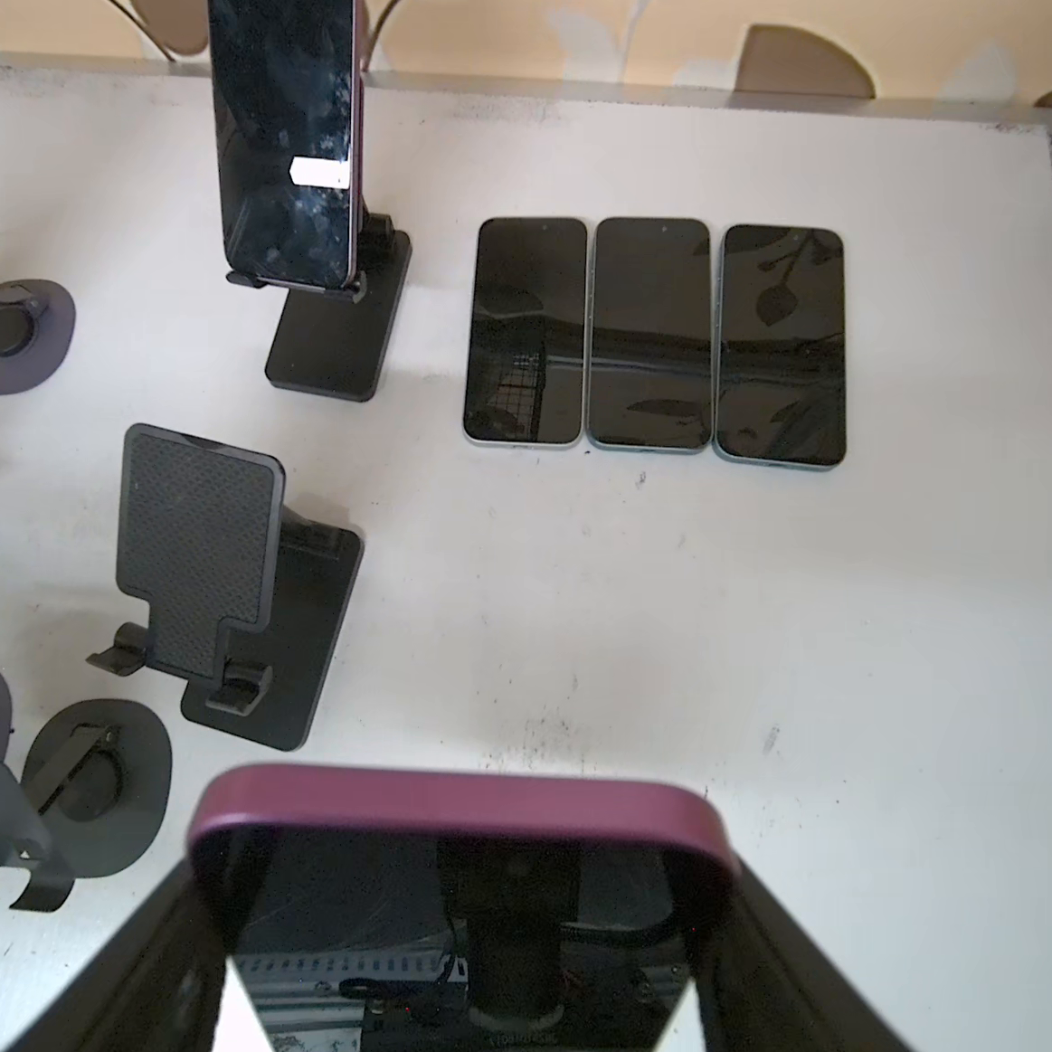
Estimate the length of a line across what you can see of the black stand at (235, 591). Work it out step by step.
Physical size ≈ 11.8 cm
Edge pixels: (117, 557), (341, 622)
Apparent size = √((341 − 117)² + (622 − 557)²) = 233 px
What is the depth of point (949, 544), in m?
0.33
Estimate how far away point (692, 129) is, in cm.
41.6
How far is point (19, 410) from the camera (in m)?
0.39
